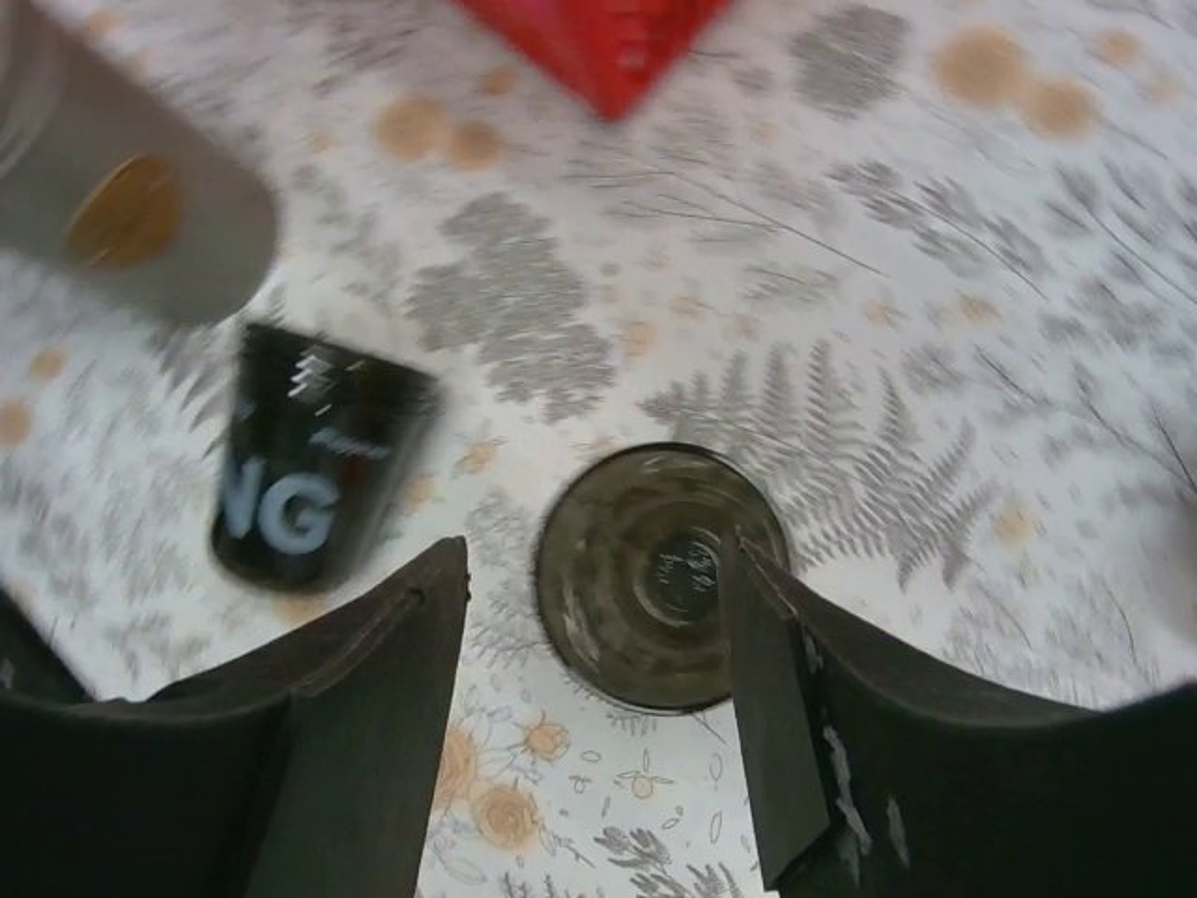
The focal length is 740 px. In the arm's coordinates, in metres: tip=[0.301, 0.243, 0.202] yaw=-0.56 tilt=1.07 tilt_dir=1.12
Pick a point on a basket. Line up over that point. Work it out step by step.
Basket: at (608, 47)
Where the gripper would land: (683, 575)
Offset right in the picture ~ -0.020 m
Offset up in the picture ~ 0.220 m
Picture right, in the arm's axes = (cos(yaw), sin(yaw)) = (cos(-0.56), sin(-0.56)) = (0.847, -0.531)
Picture up, in the arm's axes = (-sin(yaw), cos(yaw)) = (0.531, 0.847)
Move = offset right * picture right + offset up * picture up = -0.020 * (0.847, -0.531) + 0.220 * (0.531, 0.847) = (0.100, 0.197) m
Goal = tip + move = (0.301, 0.243) + (0.100, 0.197) = (0.401, 0.440) m
Distance to move = sqrt(0.100**2 + 0.197**2) = 0.221 m
Lined up before moving (within 0.02 m)? 0.221 >= 0.02, so no
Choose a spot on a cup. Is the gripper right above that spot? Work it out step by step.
Cup: at (330, 425)
Where the gripper would land: (683, 575)
Offset right in the picture ~ -0.137 m
Offset up in the picture ~ 0.060 m
Picture right, in the arm's axes = (cos(yaw), sin(yaw)) = (cos(-0.56), sin(-0.56)) = (0.847, -0.531)
Picture up, in the arm's axes = (-sin(yaw), cos(yaw)) = (0.531, 0.847)
Move = offset right * picture right + offset up * picture up = -0.137 * (0.847, -0.531) + 0.060 * (0.531, 0.847) = (-0.084, 0.124) m
Goal = tip + move = (0.301, 0.243) + (-0.084, 0.124) = (0.217, 0.367) m
Distance to move = sqrt((-0.084)**2 + 0.124**2) = 0.150 m
Lined up (within 0.02 m)? 0.150 >= 0.02, so no
